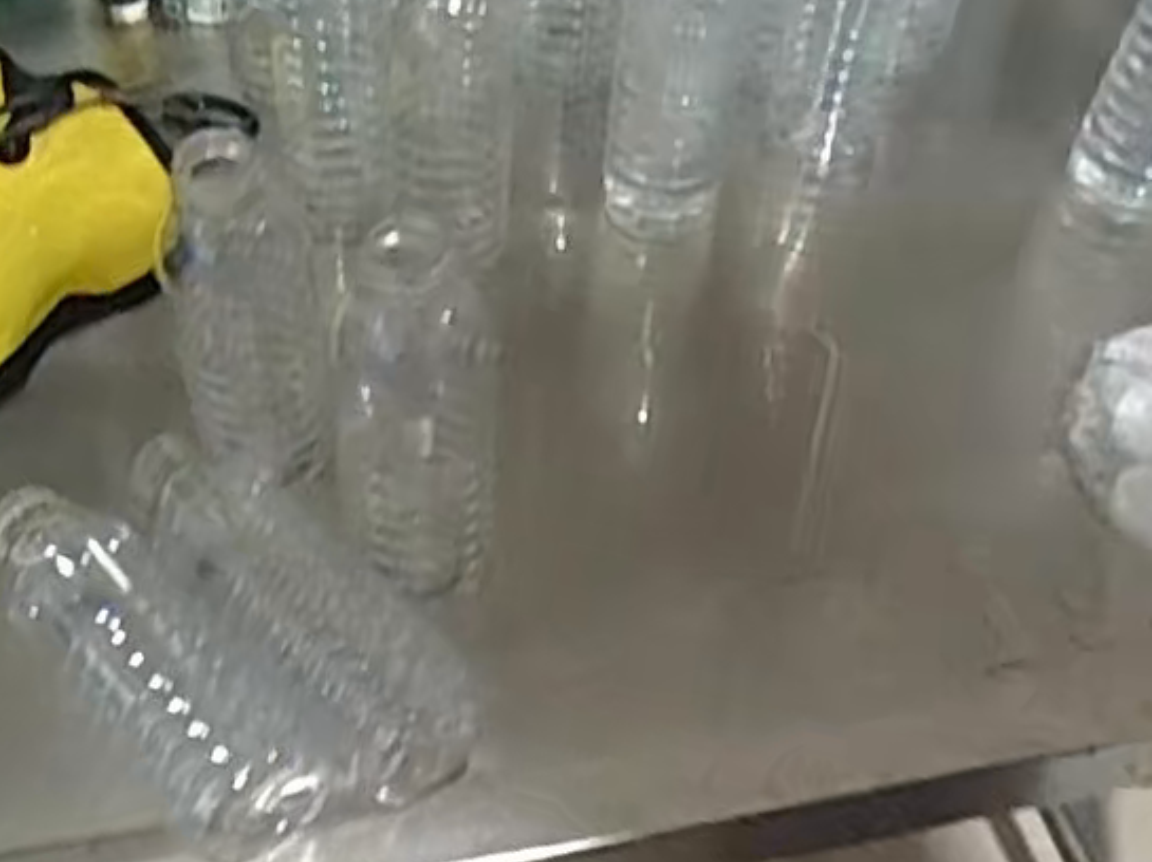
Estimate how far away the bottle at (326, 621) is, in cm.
52.7
